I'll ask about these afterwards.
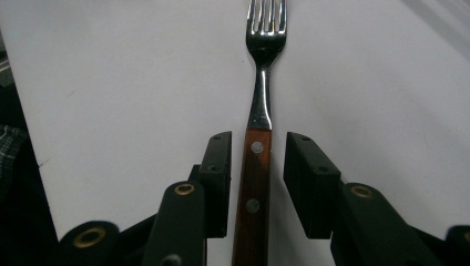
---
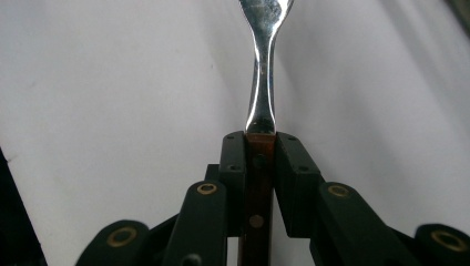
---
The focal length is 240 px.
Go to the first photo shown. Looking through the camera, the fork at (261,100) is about 114 mm away.
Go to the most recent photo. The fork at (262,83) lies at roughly 98 mm from the camera.
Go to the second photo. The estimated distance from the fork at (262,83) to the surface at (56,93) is 122 mm.
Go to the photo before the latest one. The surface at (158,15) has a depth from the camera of 161 mm.
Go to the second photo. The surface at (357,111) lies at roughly 130 mm from the camera.
